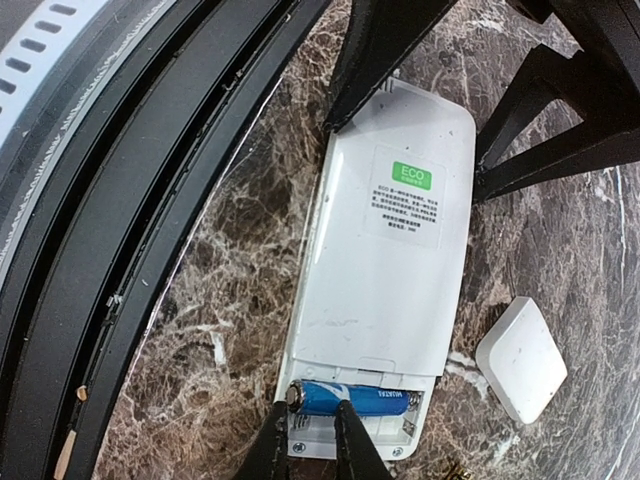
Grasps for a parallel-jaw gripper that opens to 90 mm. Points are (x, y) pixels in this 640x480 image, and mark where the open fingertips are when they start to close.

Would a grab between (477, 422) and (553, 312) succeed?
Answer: Yes

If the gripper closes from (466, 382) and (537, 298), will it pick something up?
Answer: Yes

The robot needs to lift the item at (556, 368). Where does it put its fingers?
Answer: [[480, 413], [551, 319]]

